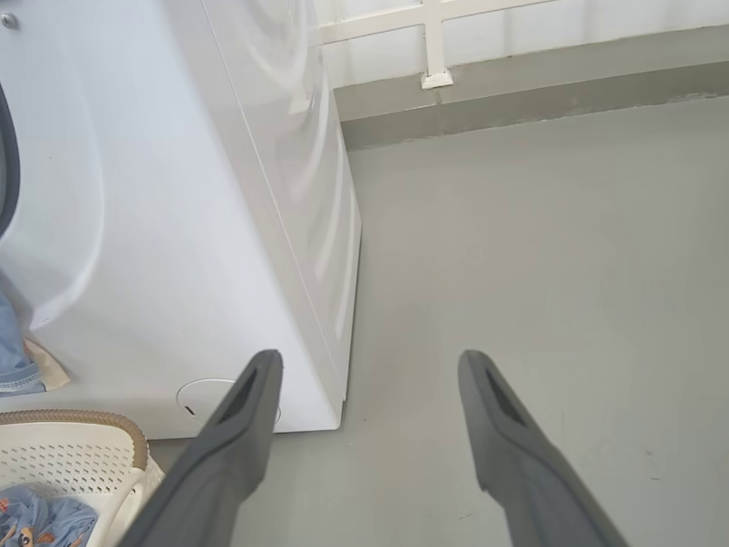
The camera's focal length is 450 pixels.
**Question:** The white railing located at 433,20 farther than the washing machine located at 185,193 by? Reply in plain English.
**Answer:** My estimate is 65.1 centimetres.

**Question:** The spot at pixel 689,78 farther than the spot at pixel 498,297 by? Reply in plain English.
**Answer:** My estimate is 29.6 centimetres.

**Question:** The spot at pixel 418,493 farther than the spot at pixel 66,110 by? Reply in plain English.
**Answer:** My estimate is 15.5 centimetres.

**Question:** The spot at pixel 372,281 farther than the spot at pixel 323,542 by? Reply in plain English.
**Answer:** My estimate is 26.9 centimetres.

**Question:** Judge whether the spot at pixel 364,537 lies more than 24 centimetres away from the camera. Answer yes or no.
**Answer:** yes

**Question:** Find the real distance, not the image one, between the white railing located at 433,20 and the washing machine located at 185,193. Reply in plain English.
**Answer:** Straight line: 83.9 centimetres.

